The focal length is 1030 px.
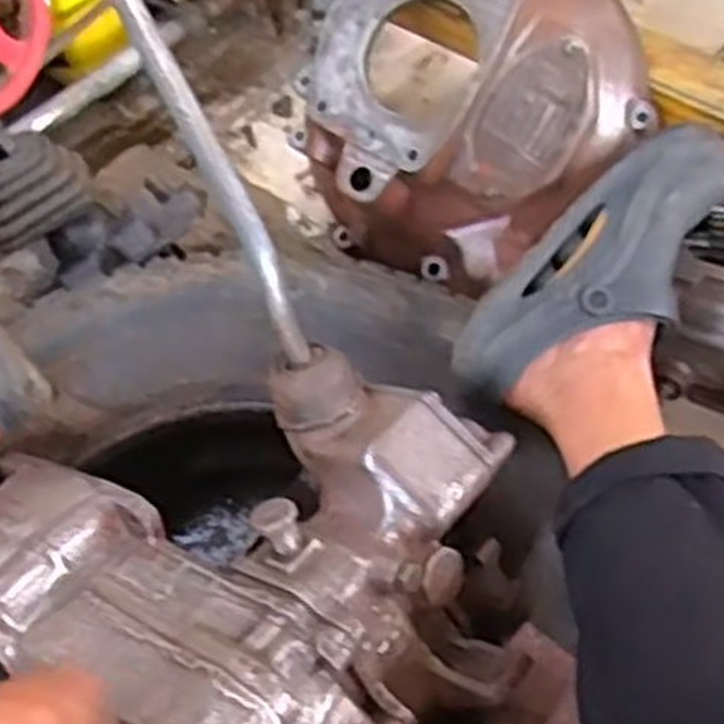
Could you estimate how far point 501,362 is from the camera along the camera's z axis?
73.4 centimetres

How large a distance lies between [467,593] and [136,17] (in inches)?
16.19

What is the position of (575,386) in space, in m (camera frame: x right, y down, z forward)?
(0.152, 0.018, 0.745)

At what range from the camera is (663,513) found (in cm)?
65.0

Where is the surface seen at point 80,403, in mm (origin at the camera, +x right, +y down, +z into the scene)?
(-232, 34, 836)

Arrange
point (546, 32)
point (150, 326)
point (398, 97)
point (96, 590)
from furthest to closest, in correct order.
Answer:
1. point (398, 97)
2. point (546, 32)
3. point (150, 326)
4. point (96, 590)

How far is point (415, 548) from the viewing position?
65.5 centimetres

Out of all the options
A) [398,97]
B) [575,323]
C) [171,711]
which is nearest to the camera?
[171,711]

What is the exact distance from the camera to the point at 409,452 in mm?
665

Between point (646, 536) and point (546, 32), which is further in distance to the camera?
point (546, 32)

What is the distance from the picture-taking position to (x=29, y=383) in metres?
0.755

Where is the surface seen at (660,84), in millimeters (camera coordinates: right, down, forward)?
(297, -276, 1056)

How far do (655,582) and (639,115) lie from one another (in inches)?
20.74

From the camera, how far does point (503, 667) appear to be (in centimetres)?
64.6

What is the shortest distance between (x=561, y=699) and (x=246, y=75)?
0.920 metres

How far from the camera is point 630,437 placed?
0.700 meters

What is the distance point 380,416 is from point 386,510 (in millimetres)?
65

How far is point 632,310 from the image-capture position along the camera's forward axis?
750 millimetres

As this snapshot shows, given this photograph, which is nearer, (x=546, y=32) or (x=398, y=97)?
(x=546, y=32)

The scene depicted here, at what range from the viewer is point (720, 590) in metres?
0.590

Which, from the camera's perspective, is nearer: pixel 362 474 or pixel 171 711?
pixel 171 711

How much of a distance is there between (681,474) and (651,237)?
7.43 inches

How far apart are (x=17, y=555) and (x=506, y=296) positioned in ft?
1.241
